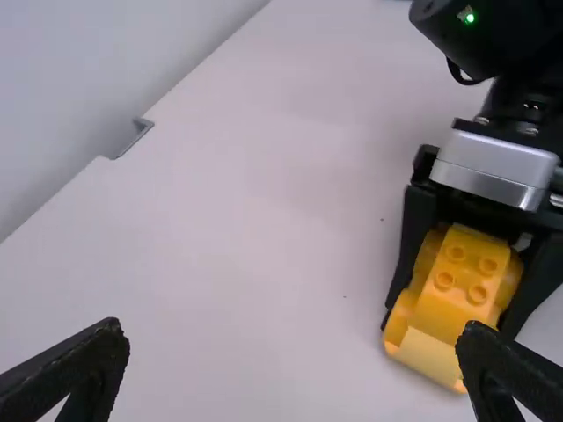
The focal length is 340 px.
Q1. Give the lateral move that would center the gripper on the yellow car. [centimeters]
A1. 9.2 centimeters to the right, approximately.

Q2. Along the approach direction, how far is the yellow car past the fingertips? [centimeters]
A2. Close to 8.0 centimeters.

